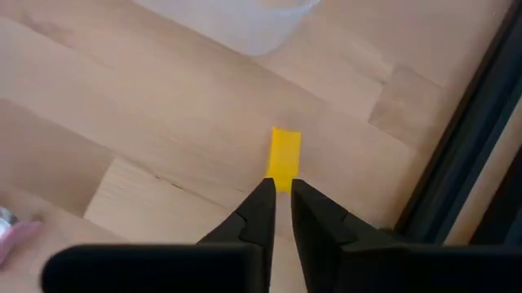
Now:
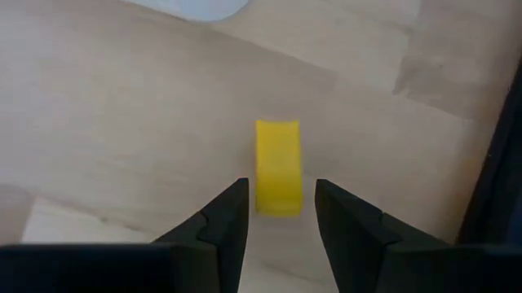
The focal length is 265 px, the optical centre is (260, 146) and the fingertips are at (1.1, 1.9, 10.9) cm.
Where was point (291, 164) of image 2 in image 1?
[293, 161]
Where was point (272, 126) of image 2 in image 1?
[282, 133]
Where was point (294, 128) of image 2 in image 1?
[297, 136]
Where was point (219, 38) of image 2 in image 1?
[256, 68]
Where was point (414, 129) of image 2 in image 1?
[377, 148]
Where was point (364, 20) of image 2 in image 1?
[355, 71]
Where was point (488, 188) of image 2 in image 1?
[418, 196]
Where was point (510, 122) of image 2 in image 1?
[438, 154]
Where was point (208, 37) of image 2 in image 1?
[248, 66]
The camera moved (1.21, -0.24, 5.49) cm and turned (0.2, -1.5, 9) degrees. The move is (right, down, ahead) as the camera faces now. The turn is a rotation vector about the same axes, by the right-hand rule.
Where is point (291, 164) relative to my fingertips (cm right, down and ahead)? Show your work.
Match in image 1: (293, 161)
Lens distortion: small, but the shift is too small to rely on once the turn is undone
Estimated depth ≈ 10.1 cm
Right of the camera = (x − centre x) × depth ÷ focal length = (291 − 260) × 10.1 ÷ 265 = 1.2 cm
Down from the camera = (y − centre y) × depth ÷ focal length = (164 − 146) × 10.1 ÷ 265 = 0.7 cm
From the fingertips = (right, down, depth) − fingertips = (1.2, 0.7, 10.1) − (1.1, 1.9, 10.9) = (0.1, -1.2, -0.8) cm
Would closing now pinch that exact spot? maybe
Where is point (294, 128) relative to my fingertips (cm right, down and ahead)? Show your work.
Match in image 1: (297, 136)
Lens distortion: small
Corrected for the turn = (297, 136) rotated by (-0.2, 1.5, -9) degrees = (302, 131)
Disparity in x = 302 − 294 = 8 px, too small to triangulate
Estimated depth ≈ 10.4 cm
Right of the camera = (x − centre x) × depth ÷ focal length = (294 − 260) × 10.4 ÷ 265 = 1.3 cm
Down from the camera = (y − centre y) × depth ÷ focal length = (128 − 146) × 10.4 ÷ 265 = -0.7 cm
From the fingertips = (right, down, depth) − fingertips = (1.3, -0.7, 10.4) − (1.1, 1.9, 10.9) = (0.2, -2.6, -0.5) cm
Would closing now pinch that exact spot? no
